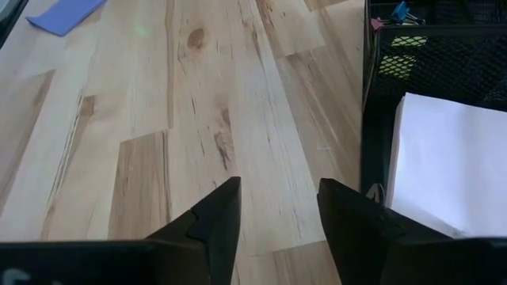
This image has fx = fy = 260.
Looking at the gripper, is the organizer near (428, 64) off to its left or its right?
right

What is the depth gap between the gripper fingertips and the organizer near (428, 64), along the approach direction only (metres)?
around 0.046 metres

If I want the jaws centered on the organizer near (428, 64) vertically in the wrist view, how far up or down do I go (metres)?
up by 0.047 metres

